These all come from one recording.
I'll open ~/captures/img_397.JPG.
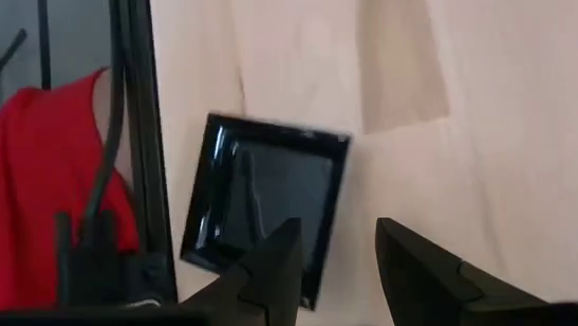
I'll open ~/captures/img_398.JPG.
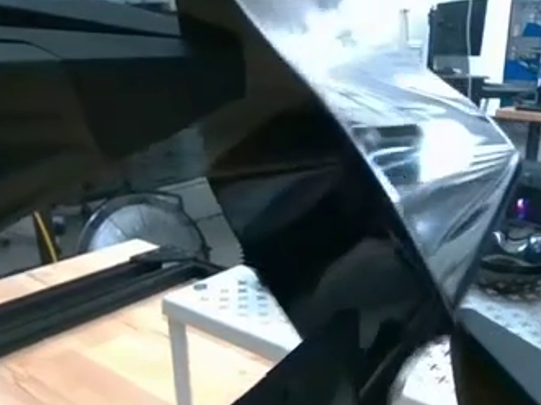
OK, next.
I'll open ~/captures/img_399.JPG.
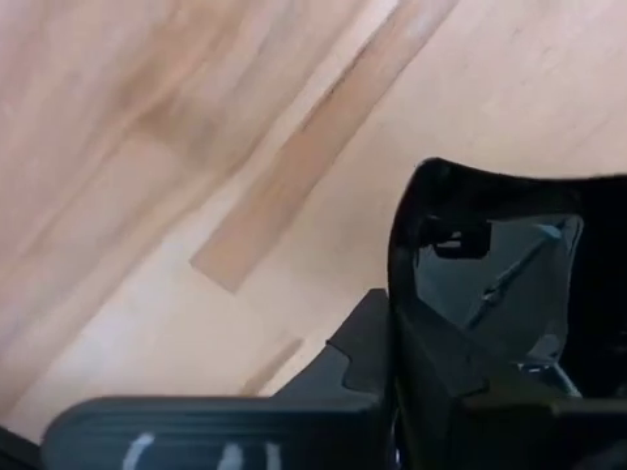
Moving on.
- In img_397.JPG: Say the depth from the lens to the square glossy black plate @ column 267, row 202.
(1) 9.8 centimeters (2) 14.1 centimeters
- (2) 14.1 centimeters
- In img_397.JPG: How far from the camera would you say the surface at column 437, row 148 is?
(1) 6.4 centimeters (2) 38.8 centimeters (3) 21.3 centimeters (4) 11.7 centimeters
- (4) 11.7 centimeters
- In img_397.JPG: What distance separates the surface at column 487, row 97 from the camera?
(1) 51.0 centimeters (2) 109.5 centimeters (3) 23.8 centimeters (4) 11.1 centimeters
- (4) 11.1 centimeters
